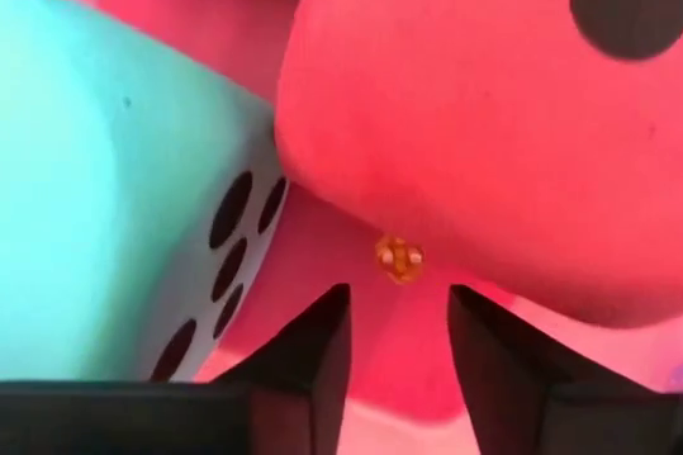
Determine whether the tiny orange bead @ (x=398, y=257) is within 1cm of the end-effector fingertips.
No

